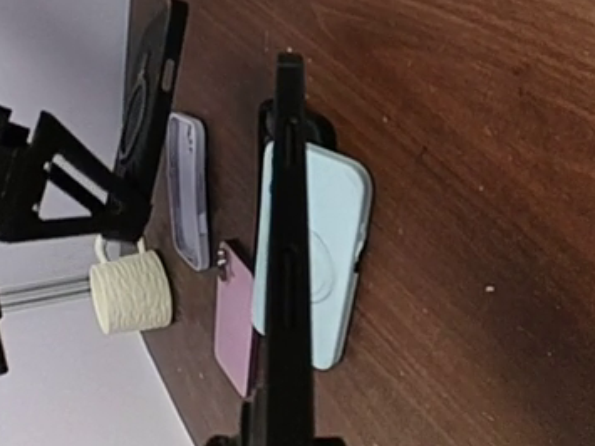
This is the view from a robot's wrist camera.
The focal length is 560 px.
What distance separates the spot at (x=134, y=406) from the camera? (Unit: cm) Return JSON.
Answer:
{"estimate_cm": 80}
Guess how far the spot at (x=356, y=49) is from the lens. (Unit: cm) Return JSON.
Answer:
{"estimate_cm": 31}
The spot at (x=156, y=284) or the spot at (x=584, y=12), farther from camera? Return JSON.
Answer:
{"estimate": "spot at (x=156, y=284)"}
Compute the depth of the spot at (x=399, y=393) in camera coordinates. (Unit: cm) Return JSON.
Answer:
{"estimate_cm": 33}
which one is more distant the spot at (x=0, y=443) or the spot at (x=490, y=91)
Return JSON.
Answer:
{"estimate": "spot at (x=0, y=443)"}
How far from the spot at (x=490, y=91) is the spot at (x=156, y=284)? (Unit: cm) Return JSON.
Answer:
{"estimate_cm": 52}
